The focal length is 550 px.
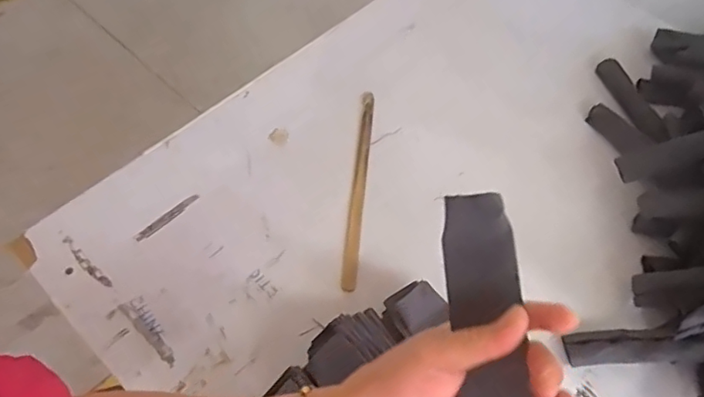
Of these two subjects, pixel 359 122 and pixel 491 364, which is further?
pixel 359 122

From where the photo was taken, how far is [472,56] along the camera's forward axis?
78.2 centimetres

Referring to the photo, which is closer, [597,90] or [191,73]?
[597,90]

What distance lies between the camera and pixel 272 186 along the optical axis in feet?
2.104

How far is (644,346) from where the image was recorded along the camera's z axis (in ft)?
1.749

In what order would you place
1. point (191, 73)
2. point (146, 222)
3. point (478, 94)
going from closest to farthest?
point (146, 222) < point (478, 94) < point (191, 73)

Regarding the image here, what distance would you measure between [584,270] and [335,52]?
1.381 feet

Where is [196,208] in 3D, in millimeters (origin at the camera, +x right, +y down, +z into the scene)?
(-175, 11, 621)

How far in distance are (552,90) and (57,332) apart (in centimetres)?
125.6

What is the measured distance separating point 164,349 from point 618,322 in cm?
46.1

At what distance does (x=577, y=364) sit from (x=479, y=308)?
270 mm

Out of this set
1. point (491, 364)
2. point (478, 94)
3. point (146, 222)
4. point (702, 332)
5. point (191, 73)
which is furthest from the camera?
point (191, 73)

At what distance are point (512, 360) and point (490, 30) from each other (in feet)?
1.996

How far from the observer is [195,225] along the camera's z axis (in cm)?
61.1

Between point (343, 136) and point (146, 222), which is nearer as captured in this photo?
point (146, 222)

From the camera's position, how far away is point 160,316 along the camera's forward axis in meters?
0.556

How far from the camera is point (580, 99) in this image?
741 millimetres

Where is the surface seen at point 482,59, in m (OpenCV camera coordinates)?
(0.185, -0.197, 0.784)

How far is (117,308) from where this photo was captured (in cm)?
55.6

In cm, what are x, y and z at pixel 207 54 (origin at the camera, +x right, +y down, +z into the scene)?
(-57.8, -57.2, 220.1)

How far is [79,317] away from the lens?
21.53 inches

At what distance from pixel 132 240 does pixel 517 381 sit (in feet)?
1.446

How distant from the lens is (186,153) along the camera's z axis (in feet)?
2.142
